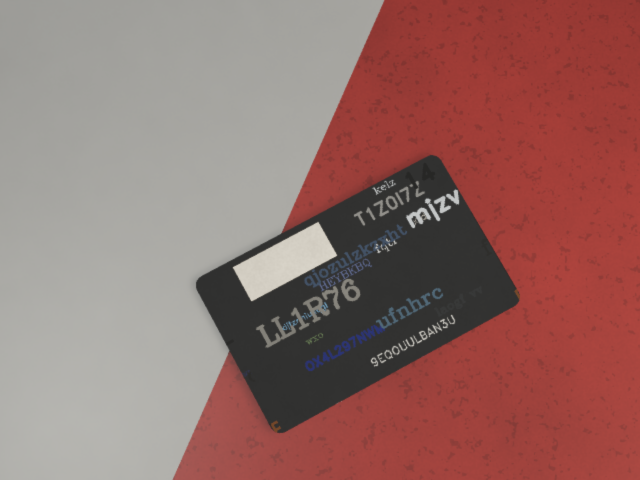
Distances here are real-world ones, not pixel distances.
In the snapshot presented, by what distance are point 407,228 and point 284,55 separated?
68mm

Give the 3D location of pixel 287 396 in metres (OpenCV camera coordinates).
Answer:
(-0.010, 0.047, 0.422)

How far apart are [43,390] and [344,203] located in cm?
10.8

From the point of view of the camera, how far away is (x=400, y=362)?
1.392 ft

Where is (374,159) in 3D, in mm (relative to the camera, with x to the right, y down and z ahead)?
(17, -25, 440)

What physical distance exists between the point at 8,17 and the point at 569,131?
7.16 inches

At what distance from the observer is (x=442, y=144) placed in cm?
44.1

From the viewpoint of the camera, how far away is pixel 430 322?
427 millimetres

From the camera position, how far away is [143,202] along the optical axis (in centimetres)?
43.5

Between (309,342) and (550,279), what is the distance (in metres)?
0.08

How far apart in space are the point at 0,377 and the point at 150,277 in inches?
2.12

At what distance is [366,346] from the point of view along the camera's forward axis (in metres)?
0.42

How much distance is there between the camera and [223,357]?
0.42 meters

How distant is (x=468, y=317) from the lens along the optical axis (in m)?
0.43

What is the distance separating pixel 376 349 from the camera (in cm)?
42.5

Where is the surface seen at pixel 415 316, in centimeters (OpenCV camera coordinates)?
(2.9, 2.3, 42.8)

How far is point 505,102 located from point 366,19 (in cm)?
5.2

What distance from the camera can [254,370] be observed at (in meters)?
0.42
